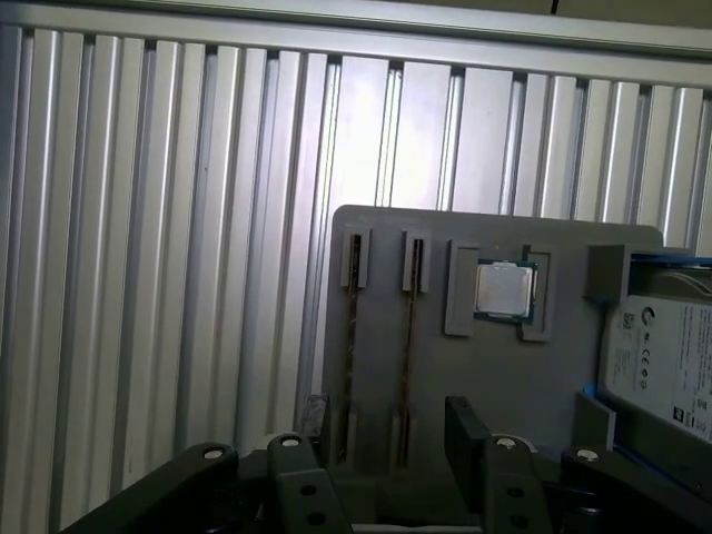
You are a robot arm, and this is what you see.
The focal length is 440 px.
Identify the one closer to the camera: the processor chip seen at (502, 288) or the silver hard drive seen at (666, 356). the silver hard drive
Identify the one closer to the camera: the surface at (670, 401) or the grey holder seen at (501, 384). the surface at (670, 401)
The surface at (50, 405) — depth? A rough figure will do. 29 centimeters
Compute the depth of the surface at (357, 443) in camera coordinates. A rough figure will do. 28 centimeters
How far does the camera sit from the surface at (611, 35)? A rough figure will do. 27 centimeters
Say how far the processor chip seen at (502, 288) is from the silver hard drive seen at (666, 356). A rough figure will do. 9 centimeters
